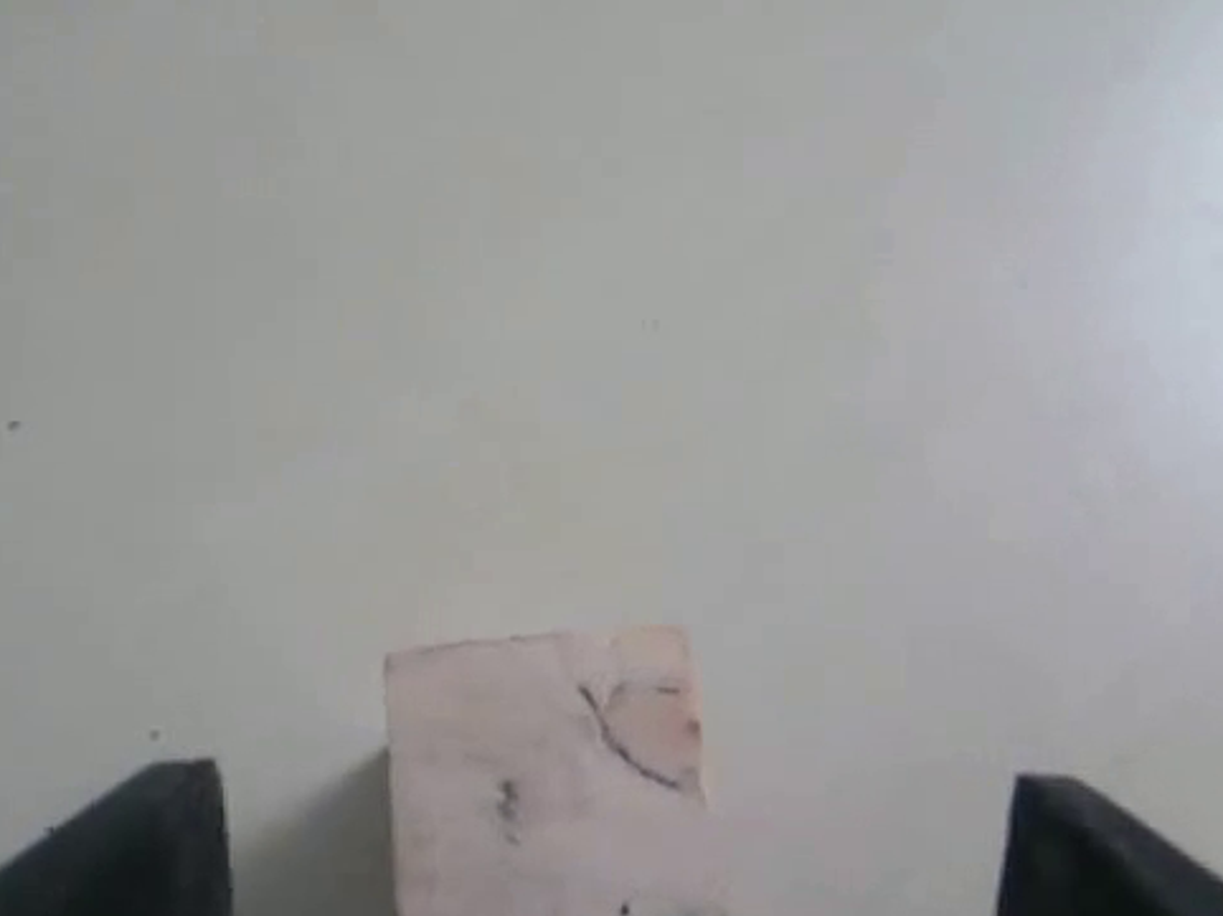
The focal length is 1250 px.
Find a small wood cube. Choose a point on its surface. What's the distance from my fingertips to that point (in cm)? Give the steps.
Where the fingertips would meet: pixel (634, 861), depth ~ 12.0 cm
Small wood cube: pixel (551, 818), depth ~ 14.6 cm
Ahead = object depth - fingertip depth = 14.6 - 12.0 = 2.6 cm
Right of the fingertips ~ -0.9 cm
Down from the fingertips ~ 0.2 cm
Straight-line distance = sqrt(ahead**2 + right**2 + down**2) = sqrt(2.6**2 + (-0.9)**2 + 0.2**2) = 2.8 cm
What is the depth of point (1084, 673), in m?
0.218
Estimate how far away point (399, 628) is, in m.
0.207
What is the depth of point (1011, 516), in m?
0.232
